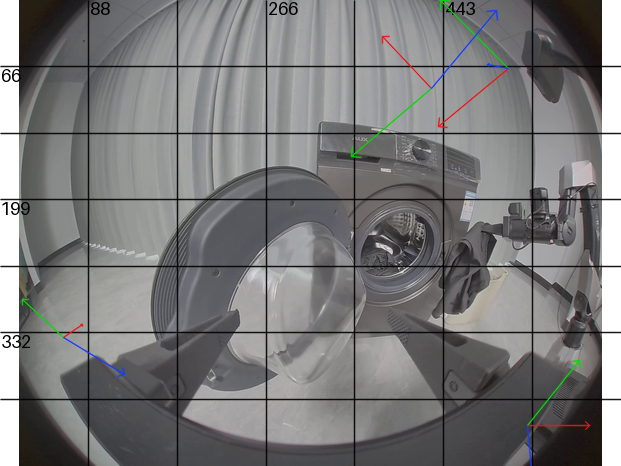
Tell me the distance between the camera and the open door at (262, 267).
Around 195mm.
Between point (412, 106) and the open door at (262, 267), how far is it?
Around 1259mm.
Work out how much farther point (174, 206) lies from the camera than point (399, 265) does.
Around 281mm.
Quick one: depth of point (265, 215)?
Around 189mm.
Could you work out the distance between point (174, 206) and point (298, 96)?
Around 1156mm.
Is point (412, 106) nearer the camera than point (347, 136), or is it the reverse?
Point (347, 136).
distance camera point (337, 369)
Around 519mm.
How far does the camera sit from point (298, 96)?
Around 767mm.
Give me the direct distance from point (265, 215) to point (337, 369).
Around 694mm.
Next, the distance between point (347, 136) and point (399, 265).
Around 602mm.
